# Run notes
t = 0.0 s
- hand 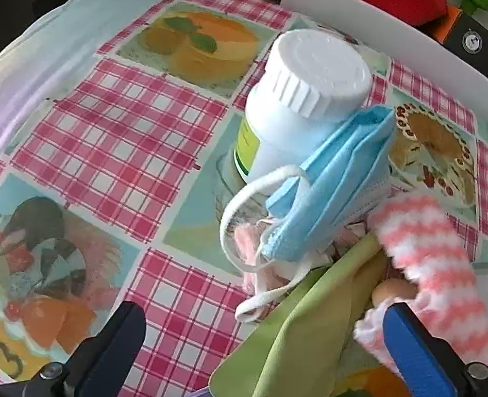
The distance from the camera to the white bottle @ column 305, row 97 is 13 centimetres.
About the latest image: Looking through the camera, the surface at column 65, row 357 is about 15 centimetres away.
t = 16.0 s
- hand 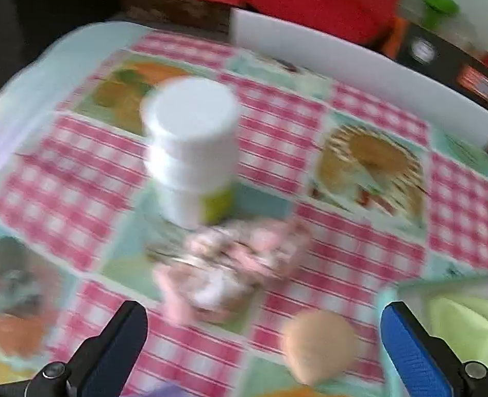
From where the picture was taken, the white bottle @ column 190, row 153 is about 16 centimetres away.
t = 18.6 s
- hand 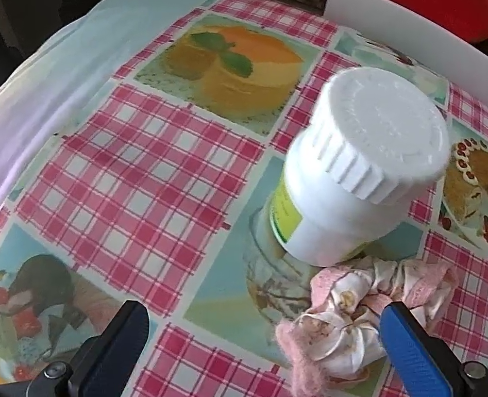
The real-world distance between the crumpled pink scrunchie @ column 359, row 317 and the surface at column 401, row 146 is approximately 9 centimetres.
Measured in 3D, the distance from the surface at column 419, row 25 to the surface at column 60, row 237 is 39 centimetres.
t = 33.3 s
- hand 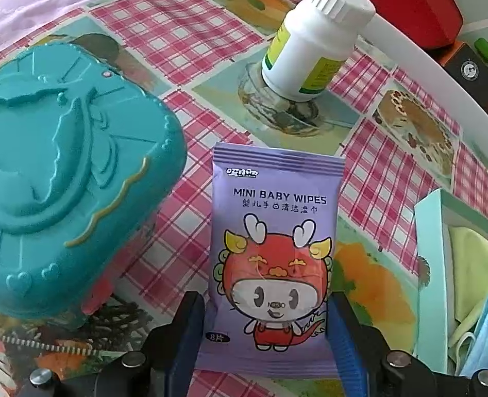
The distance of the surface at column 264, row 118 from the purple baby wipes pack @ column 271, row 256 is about 14 centimetres.
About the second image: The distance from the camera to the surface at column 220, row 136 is 16 centimetres.
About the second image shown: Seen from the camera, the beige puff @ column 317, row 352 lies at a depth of 18 centimetres.
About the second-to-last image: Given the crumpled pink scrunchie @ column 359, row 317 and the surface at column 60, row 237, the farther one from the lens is the surface at column 60, row 237.
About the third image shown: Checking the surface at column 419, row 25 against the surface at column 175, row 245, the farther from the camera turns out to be the surface at column 419, row 25.
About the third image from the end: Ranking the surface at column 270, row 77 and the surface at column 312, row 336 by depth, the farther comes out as the surface at column 270, row 77.
